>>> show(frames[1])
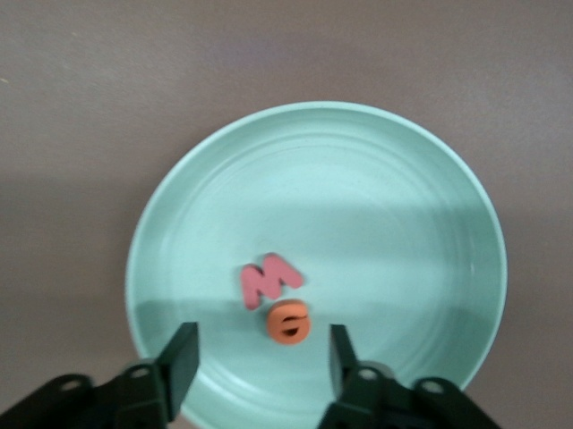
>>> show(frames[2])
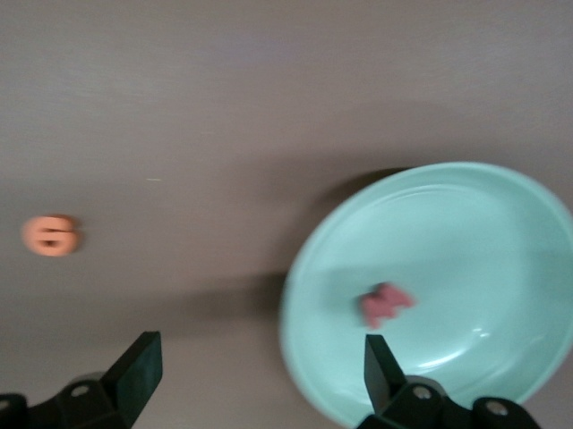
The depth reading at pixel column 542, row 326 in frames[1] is 218 millimetres.
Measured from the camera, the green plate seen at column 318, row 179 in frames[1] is 189 millimetres away.
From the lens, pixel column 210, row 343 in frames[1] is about 202 millimetres away.
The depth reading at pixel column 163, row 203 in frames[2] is 216 millimetres.
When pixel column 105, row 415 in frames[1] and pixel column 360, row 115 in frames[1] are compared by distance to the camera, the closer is pixel column 105, row 415 in frames[1].
